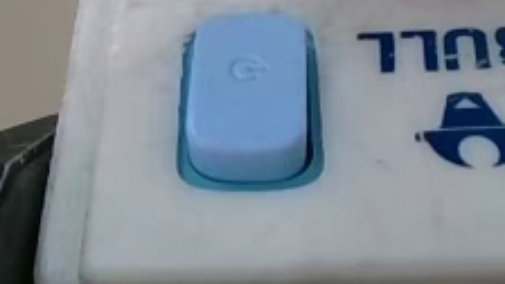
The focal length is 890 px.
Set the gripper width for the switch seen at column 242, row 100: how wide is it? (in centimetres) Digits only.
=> 1.1
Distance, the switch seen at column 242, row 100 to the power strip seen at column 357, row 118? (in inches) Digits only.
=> 0.4
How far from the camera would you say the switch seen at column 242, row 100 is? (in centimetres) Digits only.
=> 7.6
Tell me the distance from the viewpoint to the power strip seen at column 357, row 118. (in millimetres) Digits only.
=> 79
